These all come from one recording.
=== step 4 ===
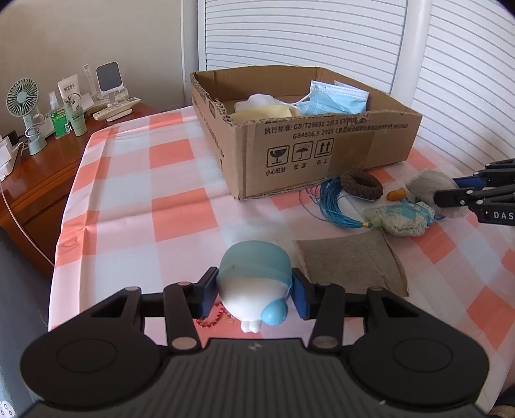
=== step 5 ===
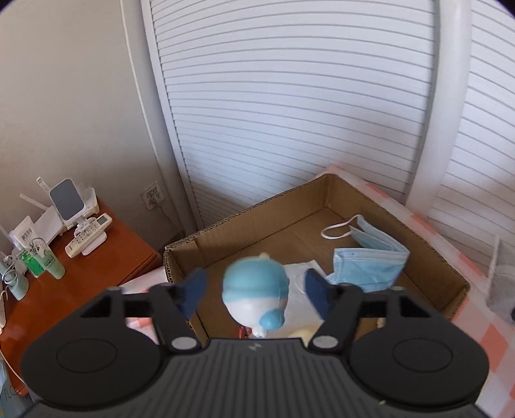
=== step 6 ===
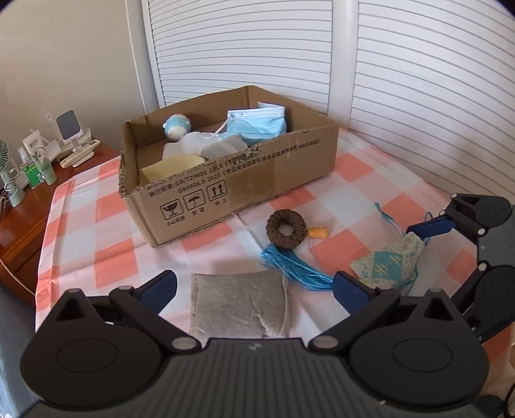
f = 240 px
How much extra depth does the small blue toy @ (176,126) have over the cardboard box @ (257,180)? 4.1 inches
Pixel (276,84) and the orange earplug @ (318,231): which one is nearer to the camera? the orange earplug @ (318,231)
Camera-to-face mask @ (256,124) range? 13.2 inches
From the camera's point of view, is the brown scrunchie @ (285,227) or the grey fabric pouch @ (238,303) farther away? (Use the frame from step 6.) the brown scrunchie
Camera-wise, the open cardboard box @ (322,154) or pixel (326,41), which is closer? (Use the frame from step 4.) the open cardboard box @ (322,154)
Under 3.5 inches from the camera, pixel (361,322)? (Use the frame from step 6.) yes
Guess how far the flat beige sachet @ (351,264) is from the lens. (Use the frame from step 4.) 6.3 inches
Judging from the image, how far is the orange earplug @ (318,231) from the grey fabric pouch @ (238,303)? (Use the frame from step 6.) 4.4 inches
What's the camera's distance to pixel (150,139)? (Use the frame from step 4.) 12.1 inches
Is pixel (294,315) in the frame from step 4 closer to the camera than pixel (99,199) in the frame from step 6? yes
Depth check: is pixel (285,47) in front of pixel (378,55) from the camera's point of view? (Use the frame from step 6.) no
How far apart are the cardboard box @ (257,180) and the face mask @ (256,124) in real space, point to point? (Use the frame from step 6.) 5.0 inches
